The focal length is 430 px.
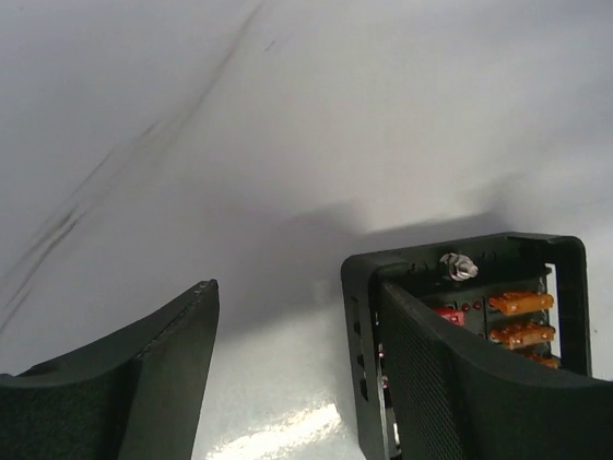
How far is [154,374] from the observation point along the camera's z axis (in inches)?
3.28

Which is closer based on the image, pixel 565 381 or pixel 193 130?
pixel 565 381

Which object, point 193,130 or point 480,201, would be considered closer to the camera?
point 193,130

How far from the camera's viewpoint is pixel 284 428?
0.567 ft

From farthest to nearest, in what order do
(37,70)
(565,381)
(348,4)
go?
(348,4) > (37,70) > (565,381)

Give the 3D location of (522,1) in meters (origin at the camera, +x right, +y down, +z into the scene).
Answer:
(0.091, -0.097, 0.182)

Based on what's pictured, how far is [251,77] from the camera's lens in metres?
0.162

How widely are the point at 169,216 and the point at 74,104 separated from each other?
51 millimetres

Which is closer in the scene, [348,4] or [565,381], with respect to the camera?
[565,381]

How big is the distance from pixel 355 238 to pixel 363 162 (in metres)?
0.031

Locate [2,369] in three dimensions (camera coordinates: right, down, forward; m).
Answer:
(-0.110, 0.051, 0.150)

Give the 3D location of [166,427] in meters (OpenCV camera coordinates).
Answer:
(-0.030, 0.043, 0.090)

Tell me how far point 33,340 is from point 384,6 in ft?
0.605

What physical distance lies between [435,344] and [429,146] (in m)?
0.109

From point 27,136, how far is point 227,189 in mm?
72

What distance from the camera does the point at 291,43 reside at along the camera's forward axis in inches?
6.45

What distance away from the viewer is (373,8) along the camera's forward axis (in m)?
0.169

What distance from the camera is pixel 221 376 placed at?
16.6cm

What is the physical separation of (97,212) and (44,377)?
0.101 m

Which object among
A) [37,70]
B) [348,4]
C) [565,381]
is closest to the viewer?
[565,381]

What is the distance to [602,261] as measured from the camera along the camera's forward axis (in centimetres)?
19.8

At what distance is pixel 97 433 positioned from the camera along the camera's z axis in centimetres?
6.0

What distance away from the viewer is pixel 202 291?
129 millimetres
